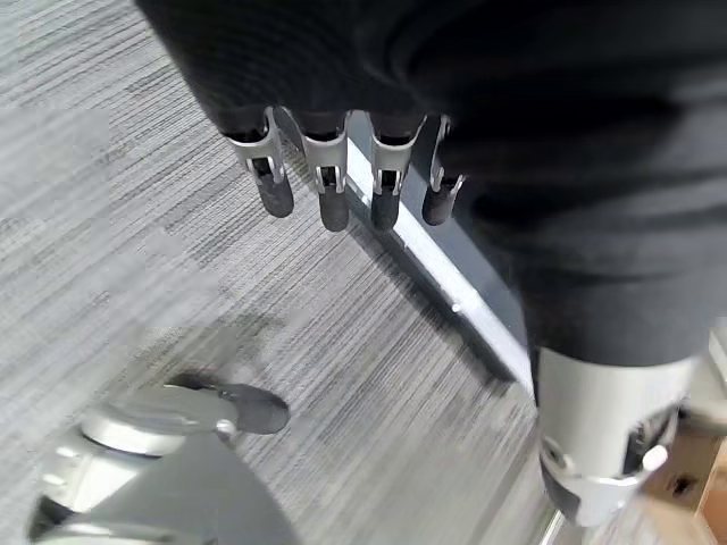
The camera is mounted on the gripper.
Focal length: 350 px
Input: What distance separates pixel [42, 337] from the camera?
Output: Roughly 18.1 in from the viewpoint.
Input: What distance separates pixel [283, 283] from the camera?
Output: Roughly 22.2 in from the viewpoint.
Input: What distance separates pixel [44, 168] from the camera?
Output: Roughly 18.6 in from the viewpoint.
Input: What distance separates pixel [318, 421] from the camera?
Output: Roughly 22.2 in from the viewpoint.
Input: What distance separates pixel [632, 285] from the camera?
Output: Roughly 2.4 in from the viewpoint.
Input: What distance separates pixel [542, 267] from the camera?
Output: Roughly 2.6 in from the viewpoint.
